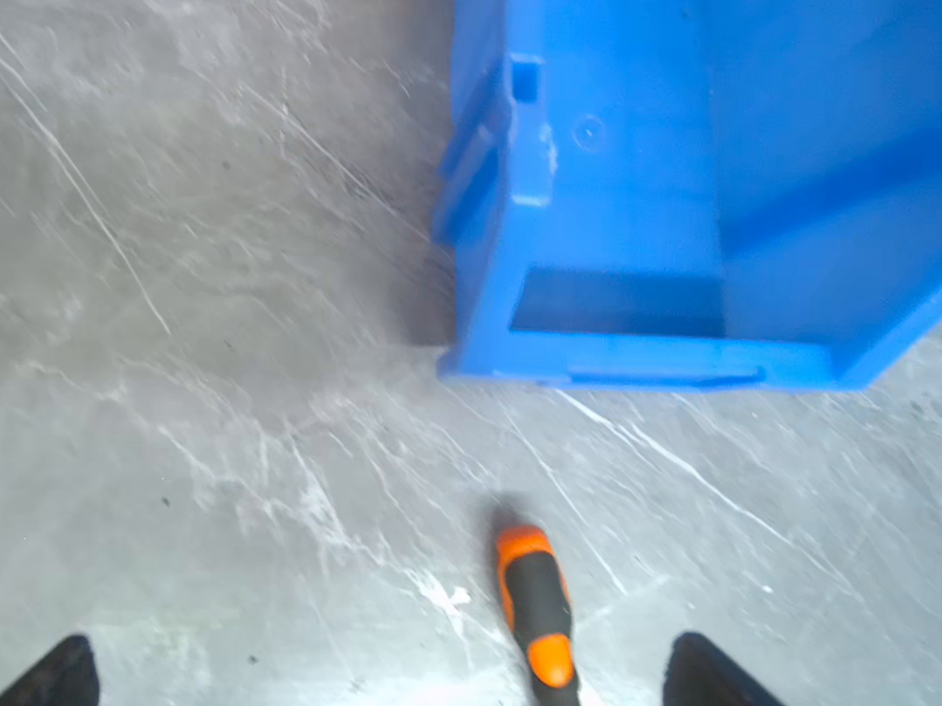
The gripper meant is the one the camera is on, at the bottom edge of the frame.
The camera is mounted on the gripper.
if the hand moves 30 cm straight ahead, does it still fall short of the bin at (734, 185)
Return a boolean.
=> False
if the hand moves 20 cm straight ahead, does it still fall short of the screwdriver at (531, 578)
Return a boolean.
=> False
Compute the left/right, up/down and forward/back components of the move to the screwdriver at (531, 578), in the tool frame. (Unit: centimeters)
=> 5.5 cm right / 9.2 cm down / 10.1 cm forward
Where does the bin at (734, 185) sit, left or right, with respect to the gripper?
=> Right
